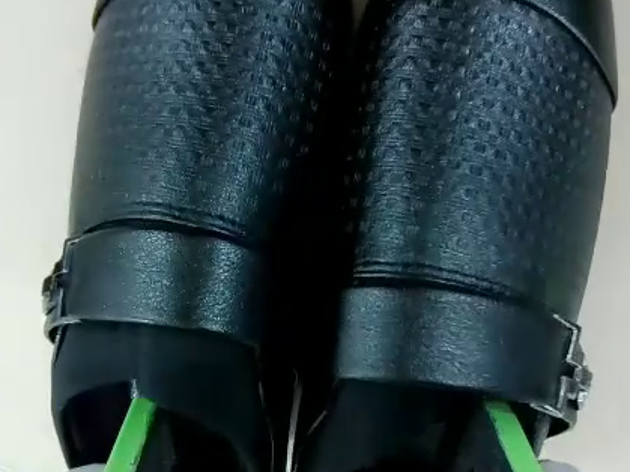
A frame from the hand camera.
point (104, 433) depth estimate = 13.3 cm
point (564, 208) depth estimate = 12.1 cm
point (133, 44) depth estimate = 12.8 cm
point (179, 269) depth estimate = 11.8 cm
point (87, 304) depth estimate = 12.2 cm
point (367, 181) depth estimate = 12.6 cm
